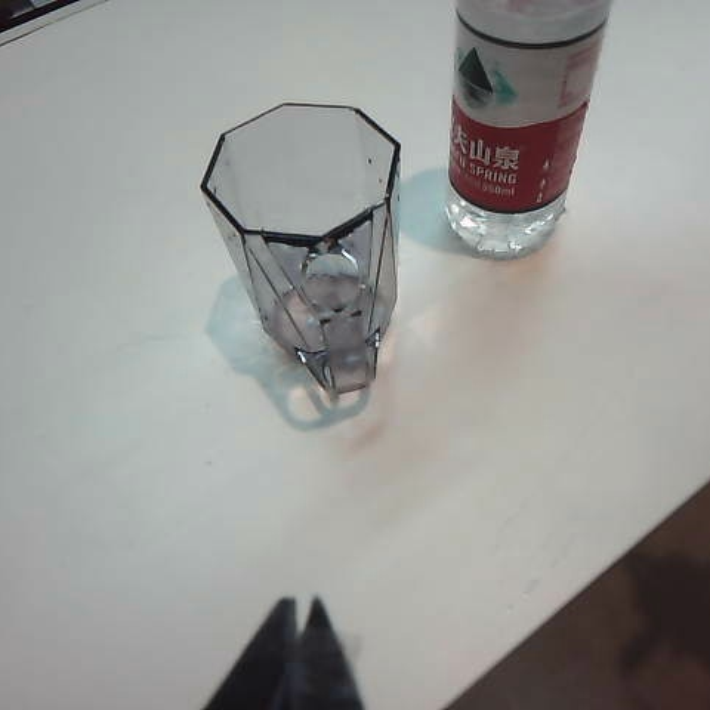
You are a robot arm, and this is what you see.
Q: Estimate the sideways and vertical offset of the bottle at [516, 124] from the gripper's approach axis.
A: right: 7.2 cm, up: 2.6 cm
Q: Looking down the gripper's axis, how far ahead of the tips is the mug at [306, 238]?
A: 17.1 cm
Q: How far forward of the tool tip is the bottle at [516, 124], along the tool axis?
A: 24.1 cm
